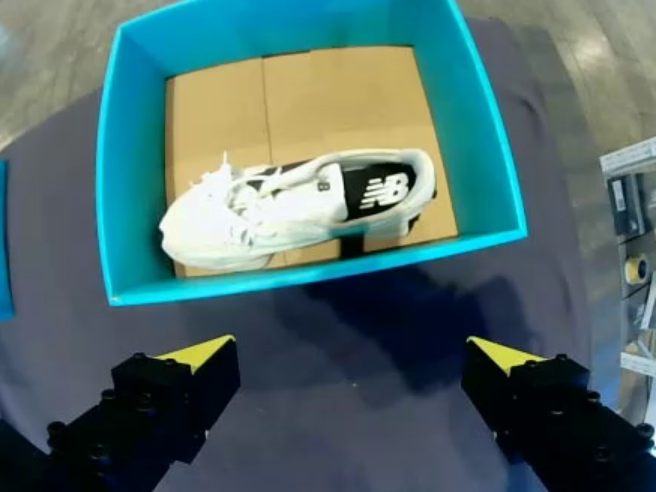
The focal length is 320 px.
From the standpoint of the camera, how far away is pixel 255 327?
366 millimetres

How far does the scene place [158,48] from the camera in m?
0.291

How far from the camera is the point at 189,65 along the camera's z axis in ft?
1.139

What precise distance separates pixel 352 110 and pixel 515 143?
24.0 cm

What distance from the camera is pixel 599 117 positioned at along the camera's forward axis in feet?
3.861

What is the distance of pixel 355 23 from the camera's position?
319 mm

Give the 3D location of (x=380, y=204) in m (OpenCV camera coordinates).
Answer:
(0.054, -0.043, 0.321)

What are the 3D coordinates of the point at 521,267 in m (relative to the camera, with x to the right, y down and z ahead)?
(0.263, 0.033, 0.374)

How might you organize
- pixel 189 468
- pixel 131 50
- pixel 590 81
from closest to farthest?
1. pixel 131 50
2. pixel 189 468
3. pixel 590 81

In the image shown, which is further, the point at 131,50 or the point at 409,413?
the point at 409,413

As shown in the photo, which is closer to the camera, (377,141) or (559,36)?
(377,141)

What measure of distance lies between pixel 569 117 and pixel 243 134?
51.7 cm

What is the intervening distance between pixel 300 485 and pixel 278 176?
42.0 centimetres

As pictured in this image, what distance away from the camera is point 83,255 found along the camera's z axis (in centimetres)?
36.2

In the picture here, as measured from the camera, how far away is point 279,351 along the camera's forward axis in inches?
14.40

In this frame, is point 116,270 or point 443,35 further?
point 443,35

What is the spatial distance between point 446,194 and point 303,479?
0.441 meters

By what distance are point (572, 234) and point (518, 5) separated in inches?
69.02

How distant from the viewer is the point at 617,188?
2.361 feet

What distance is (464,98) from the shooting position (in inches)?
10.97

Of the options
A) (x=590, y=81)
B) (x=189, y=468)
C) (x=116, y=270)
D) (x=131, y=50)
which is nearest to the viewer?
(x=116, y=270)

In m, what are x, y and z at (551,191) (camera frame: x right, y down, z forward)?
(0.329, -0.077, 0.377)

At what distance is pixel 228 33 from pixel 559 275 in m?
0.556
